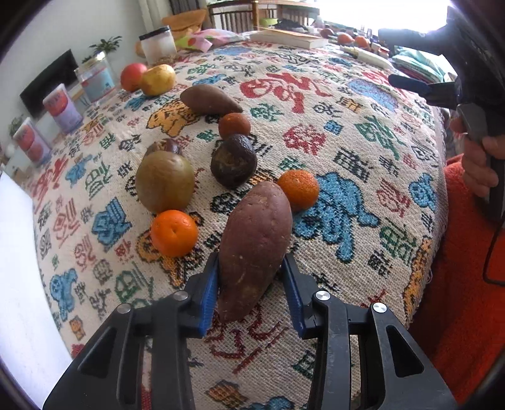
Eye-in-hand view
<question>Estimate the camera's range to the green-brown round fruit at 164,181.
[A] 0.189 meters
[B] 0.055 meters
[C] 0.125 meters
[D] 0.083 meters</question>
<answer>[C] 0.125 meters</answer>
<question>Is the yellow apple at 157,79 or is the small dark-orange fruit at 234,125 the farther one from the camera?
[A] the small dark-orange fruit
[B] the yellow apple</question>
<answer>[B] the yellow apple</answer>
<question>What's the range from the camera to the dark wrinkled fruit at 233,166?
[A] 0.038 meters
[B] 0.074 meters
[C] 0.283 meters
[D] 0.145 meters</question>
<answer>[D] 0.145 meters</answer>
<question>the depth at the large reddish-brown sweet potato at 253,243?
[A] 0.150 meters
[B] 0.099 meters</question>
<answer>[B] 0.099 meters</answer>
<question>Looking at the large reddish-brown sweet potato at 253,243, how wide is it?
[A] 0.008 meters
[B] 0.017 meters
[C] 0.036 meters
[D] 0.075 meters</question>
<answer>[C] 0.036 meters</answer>
